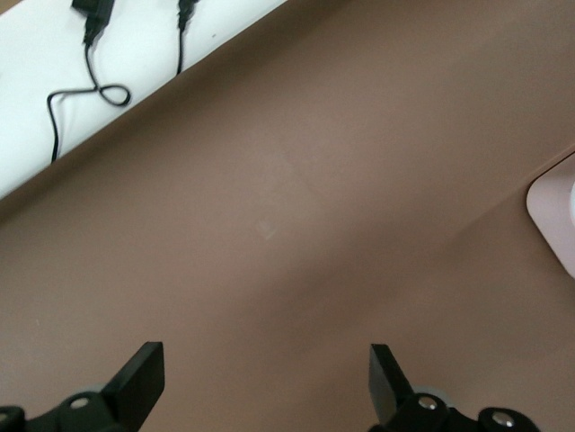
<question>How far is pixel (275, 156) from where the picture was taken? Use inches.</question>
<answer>18.9 in</answer>
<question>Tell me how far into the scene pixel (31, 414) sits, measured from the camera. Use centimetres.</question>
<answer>47.6 cm</answer>
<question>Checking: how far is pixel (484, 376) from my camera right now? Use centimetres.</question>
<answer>46.1 cm</answer>
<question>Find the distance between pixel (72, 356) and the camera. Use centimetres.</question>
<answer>48.2 cm</answer>
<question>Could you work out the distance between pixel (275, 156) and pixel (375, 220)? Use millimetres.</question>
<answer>161 mm</answer>
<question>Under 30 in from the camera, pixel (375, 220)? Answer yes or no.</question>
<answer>Yes</answer>
